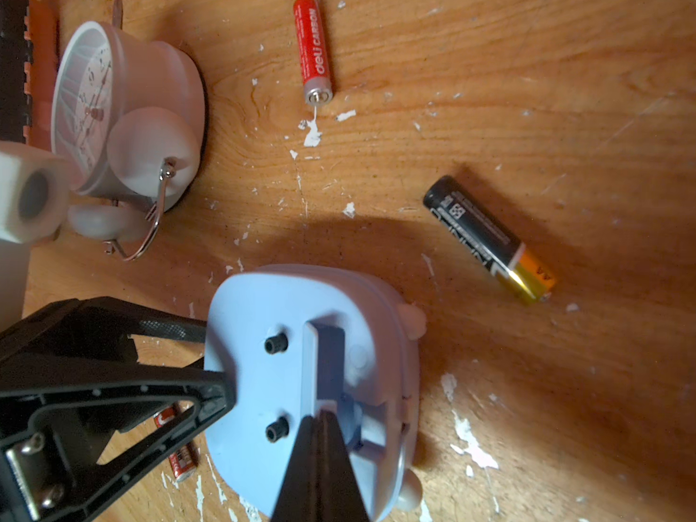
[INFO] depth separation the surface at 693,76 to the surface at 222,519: 9.6 cm.
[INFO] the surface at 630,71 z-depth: 10.4 cm.
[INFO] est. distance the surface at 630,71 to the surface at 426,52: 6.7 cm.
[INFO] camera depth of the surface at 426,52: 13.4 cm.
